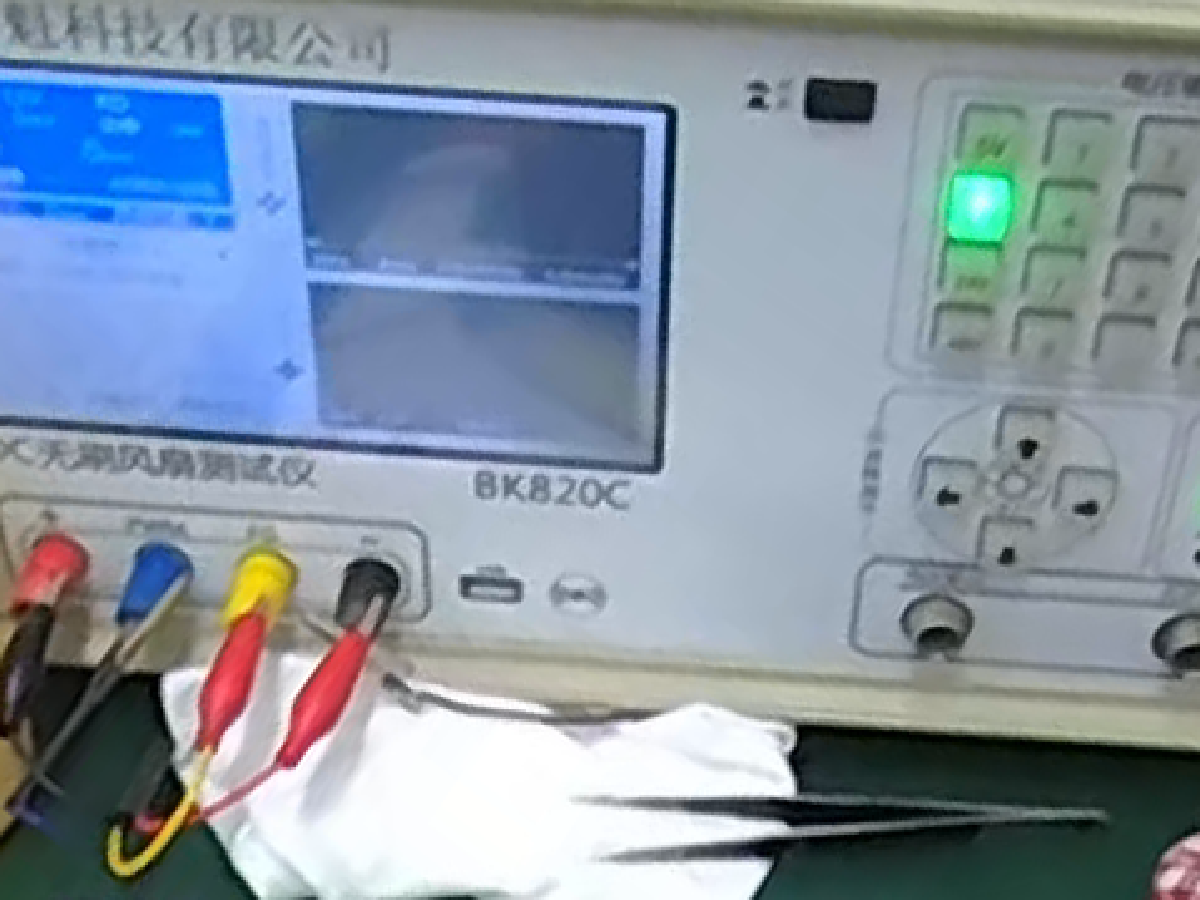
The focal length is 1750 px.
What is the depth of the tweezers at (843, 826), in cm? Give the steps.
Opposite edges: (613, 813), (1098, 807)
Real size across the view: about 11.1 cm
Size in the image = sqrt((1098 - 613)^2 + (813 - 807)^2) = 485 px
Depth = focal length * real size / size in the image = 1750 * 11.1 / 485 = 40.1 cm
